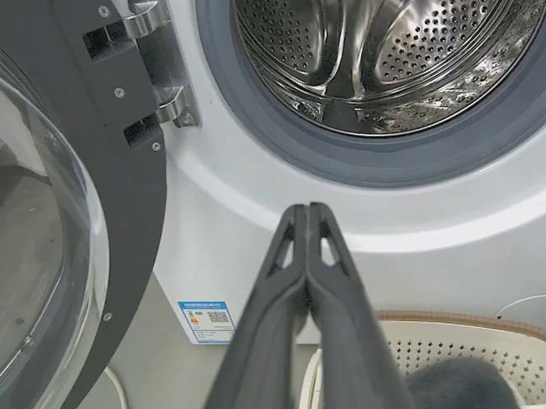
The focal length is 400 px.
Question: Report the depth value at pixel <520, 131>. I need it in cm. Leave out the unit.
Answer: 36.0

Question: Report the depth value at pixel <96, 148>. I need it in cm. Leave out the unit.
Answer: 31.1

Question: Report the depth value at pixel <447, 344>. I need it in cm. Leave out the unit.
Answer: 50.0

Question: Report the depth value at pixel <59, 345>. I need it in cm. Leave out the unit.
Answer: 27.5

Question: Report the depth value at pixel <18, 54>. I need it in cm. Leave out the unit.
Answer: 25.0

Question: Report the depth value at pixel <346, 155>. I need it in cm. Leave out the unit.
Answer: 43.5

